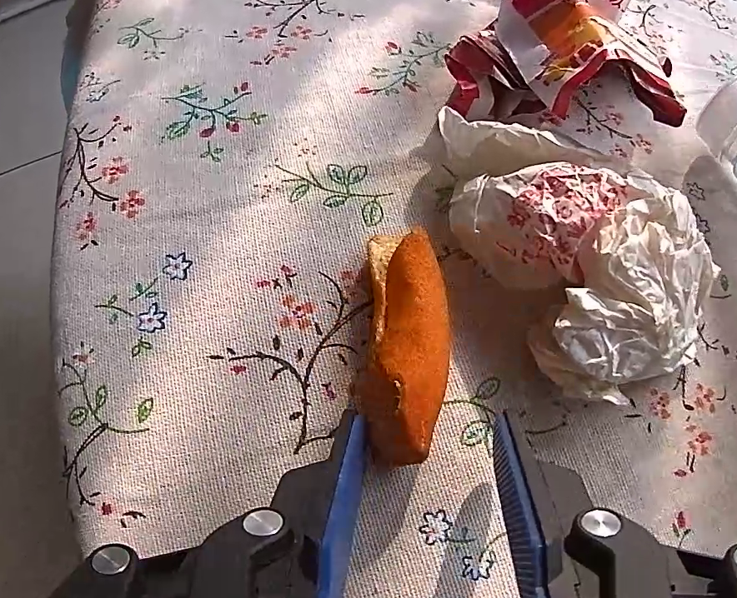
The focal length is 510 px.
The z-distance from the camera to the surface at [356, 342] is 0.142 m.
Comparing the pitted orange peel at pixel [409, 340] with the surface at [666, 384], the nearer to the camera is the pitted orange peel at pixel [409, 340].
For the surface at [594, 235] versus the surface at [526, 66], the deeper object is the surface at [526, 66].
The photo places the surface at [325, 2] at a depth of 0.213 m.
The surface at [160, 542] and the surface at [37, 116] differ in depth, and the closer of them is the surface at [160, 542].
